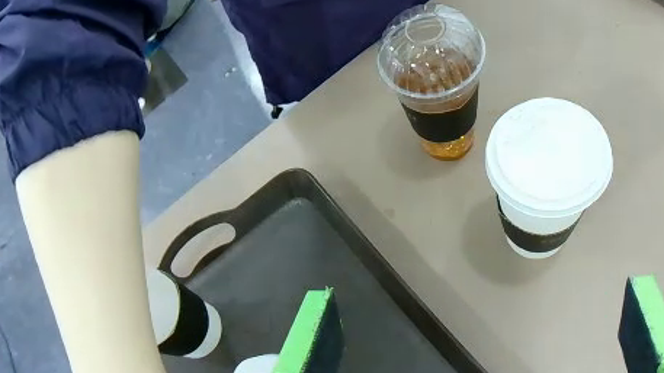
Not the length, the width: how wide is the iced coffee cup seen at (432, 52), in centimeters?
Around 8.1 cm, I'd say.
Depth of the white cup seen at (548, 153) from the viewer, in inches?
I'd estimate 13.7 in.
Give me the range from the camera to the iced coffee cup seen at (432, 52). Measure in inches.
Maybe 17.0 in.
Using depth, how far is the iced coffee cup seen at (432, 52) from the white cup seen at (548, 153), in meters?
It comes to 0.138 m.
